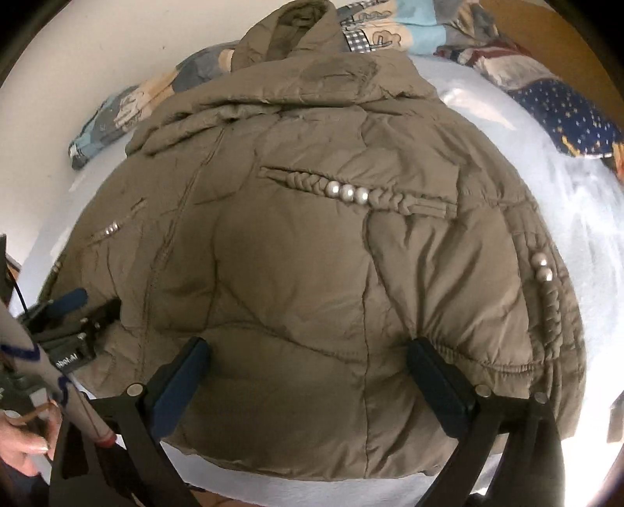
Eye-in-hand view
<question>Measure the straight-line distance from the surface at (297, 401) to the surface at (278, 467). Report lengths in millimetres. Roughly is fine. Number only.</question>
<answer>35</answer>
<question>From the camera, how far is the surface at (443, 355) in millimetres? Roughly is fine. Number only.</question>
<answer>92</answer>
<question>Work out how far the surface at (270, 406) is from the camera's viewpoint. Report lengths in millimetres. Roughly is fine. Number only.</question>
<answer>93</answer>
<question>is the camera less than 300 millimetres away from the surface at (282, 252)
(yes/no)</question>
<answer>Yes.</answer>
